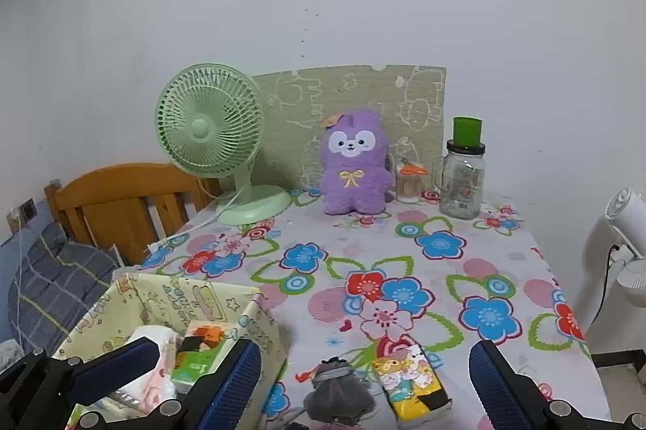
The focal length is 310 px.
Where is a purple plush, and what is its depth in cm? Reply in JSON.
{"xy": [353, 163], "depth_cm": 57.1}
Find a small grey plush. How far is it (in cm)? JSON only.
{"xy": [339, 393], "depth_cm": 25.0}
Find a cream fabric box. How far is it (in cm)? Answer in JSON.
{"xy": [245, 319], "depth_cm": 23.8}
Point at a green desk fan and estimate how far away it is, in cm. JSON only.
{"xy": [212, 136], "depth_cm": 45.4}
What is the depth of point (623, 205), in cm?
49.1
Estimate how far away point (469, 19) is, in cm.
47.5
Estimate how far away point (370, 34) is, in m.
0.524
